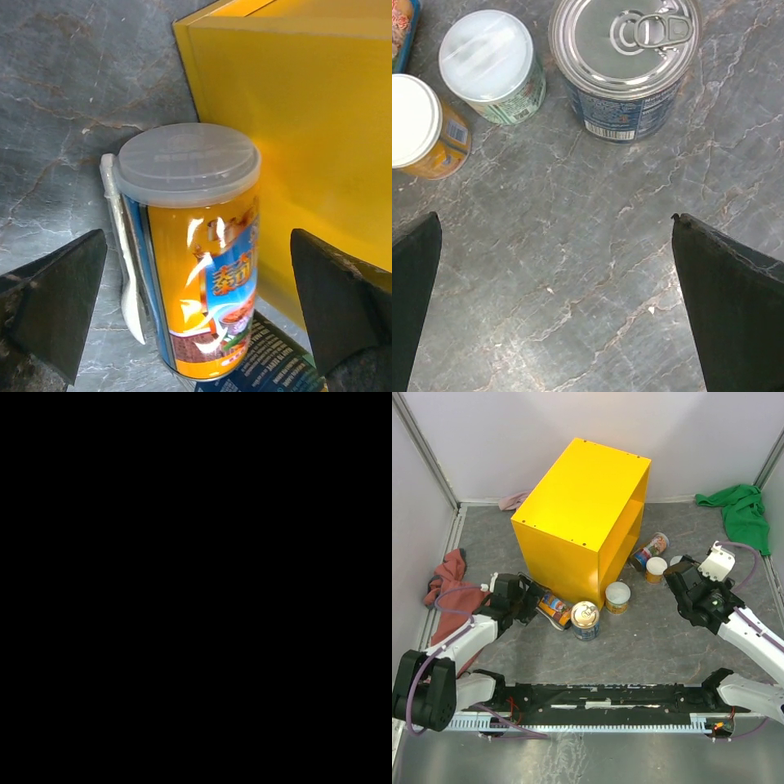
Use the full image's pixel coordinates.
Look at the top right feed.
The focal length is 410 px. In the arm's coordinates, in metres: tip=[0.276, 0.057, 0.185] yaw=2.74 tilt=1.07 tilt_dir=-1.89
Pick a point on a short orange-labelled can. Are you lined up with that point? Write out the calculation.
Short orange-labelled can: pixel (408, 126)
Where the gripper would land if lowered vertically: (591, 242)
Gap right in the picture ≈ -0.117 m
Gap up in the picture ≈ 0.078 m
Picture right, in the arm's axes = (cos(yaw), sin(yaw)) = (cos(2.74), sin(2.74)) = (-0.920, 0.391)
Picture up, in the arm's axes = (-sin(yaw), cos(yaw)) = (-0.391, -0.920)
Move = gap right × picture right + gap up × picture up = -0.117 × (-0.920, 0.391) + 0.078 × (-0.391, -0.920) = (0.077, -0.118) m
Target = tip + move = (0.276, 0.057) + (0.077, -0.118) = (0.353, -0.061) m
Length of the move = √(0.077² + (-0.118)²) = 0.141 m
Lined up (within 0.02 m)? 0.141 ≥ 0.02, so no
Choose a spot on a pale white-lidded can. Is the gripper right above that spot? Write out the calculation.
Pale white-lidded can: pixel (493, 67)
Where the gripper would land if lowered vertically: (591, 242)
Gap right in the picture ≈ -0.059 m
Gap up in the picture ≈ 0.118 m
Picture right, in the arm's axes = (cos(yaw), sin(yaw)) = (cos(2.74), sin(2.74)) = (-0.920, 0.391)
Picture up, in the arm's axes = (-sin(yaw), cos(yaw)) = (-0.391, -0.920)
Move = gap right × picture right + gap up × picture up = -0.059 × (-0.920, 0.391) + 0.118 × (-0.391, -0.920) = (0.008, -0.132) m
Target = tip + move = (0.276, 0.057) + (0.008, -0.132) = (0.284, -0.075) m
Length of the move = √(0.008² + (-0.132)²) = 0.132 m
Lined up (within 0.02 m)? 0.132 ≥ 0.02, so no
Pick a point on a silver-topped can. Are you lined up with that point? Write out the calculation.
Silver-topped can: pixel (624, 41)
Where the gripper would land if lowered vertically: (591, 242)
Gap right in the picture ≈ 0.030 m
Gap up in the picture ≈ 0.109 m
Picture right, in the arm's axes = (cos(yaw), sin(yaw)) = (cos(2.74), sin(2.74)) = (-0.920, 0.391)
Picture up, in the arm's axes = (-sin(yaw), cos(yaw)) = (-0.391, -0.920)
Move = gap right × picture right + gap up × picture up = 0.030 × (-0.920, 0.391) + 0.109 × (-0.391, -0.920) = (-0.070, -0.089) m
Target = tip + move = (0.276, 0.057) + (-0.070, -0.089) = (0.206, -0.032) m
Length of the move = √((-0.070)² + (-0.089)²) = 0.113 m
Lined up (within 0.02 m)? 0.113 ≥ 0.02, so no
